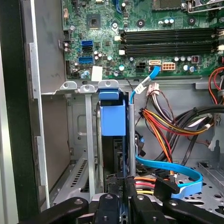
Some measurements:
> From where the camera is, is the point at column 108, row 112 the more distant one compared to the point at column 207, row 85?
No
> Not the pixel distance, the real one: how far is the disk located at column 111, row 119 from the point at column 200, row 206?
0.149 meters
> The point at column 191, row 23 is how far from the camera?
0.280 meters
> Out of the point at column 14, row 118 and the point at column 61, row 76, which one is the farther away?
The point at column 61, row 76
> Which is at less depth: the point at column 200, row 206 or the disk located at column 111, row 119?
The disk located at column 111, row 119
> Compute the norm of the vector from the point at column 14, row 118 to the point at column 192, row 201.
0.212 meters
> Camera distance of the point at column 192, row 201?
0.217 meters
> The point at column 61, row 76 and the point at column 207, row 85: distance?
0.227 meters
